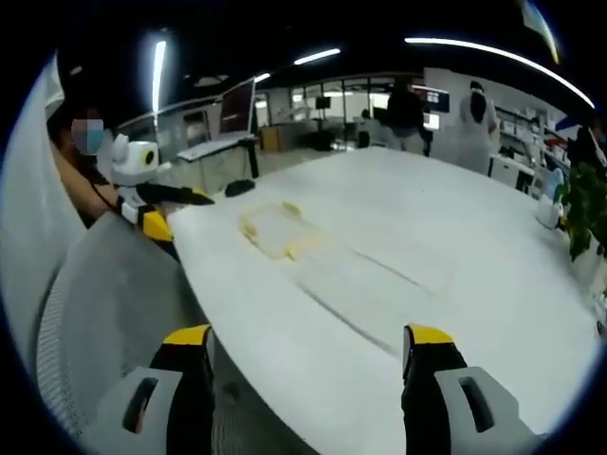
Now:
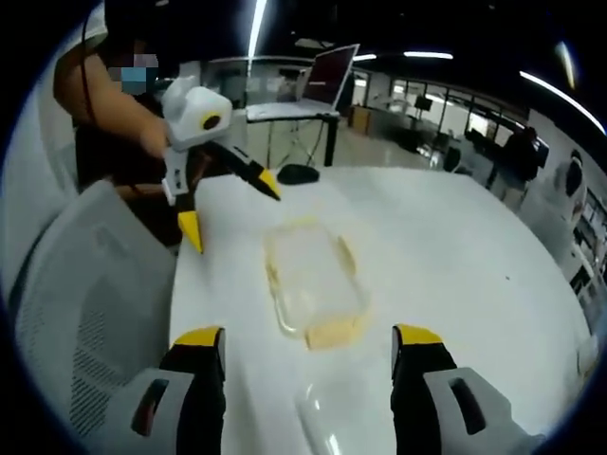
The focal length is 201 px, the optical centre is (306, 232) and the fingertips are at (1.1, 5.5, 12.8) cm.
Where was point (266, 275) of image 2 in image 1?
[245, 237]
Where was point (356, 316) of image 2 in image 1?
[312, 236]
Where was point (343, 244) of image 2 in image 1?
[288, 204]
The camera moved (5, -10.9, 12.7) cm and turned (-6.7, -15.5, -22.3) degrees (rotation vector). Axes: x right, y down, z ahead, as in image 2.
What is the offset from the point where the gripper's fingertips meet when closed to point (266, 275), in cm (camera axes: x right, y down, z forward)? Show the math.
Match in image 1: (245, 237)
Lens distortion: small
Without the rotation = (245, 237) rotated by (6.7, 15.5, 22.3) degrees = (307, 202)
Shift in y = 202 − 275 = -73 px
Pixels from centre = 202 − 232 = -30 px
Depth = (focal length × move down − pixels from centre × move ahead) / shift = (201 × (-10.9) − (-30) × 12.7) / (-73) = (-2190.9 − (-381)) / (-73) = -1809.9 / (-73) = 24.8 cm
Right of the camera ≈ -5.2 cm
Down from the camera ≈ 5.4 cm
From the fingertips = (right, down, depth) − fingertips = (-5.2, 5.4, 24.8) − (1.1, 5.5, 12.8) = (-6.3, -0.1, 12.0) cm
Would the fingertips close on that exact spot? no
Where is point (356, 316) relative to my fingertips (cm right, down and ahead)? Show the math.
Match in image 1: (312, 236)
Lens distortion: too large to triangulate
Depth by eye ≈ 21.6 cm
Right of the camera ≈ 5.8 cm
Down from the camera ≈ 9.8 cm
From the fingertips = (right, down, depth) − fingertips = (5.8, 9.8, 21.6) − (1.1, 5.5, 12.8) = (4.7, 4.3, 8.8) cm
Would the fingertips close on that exact spot? no
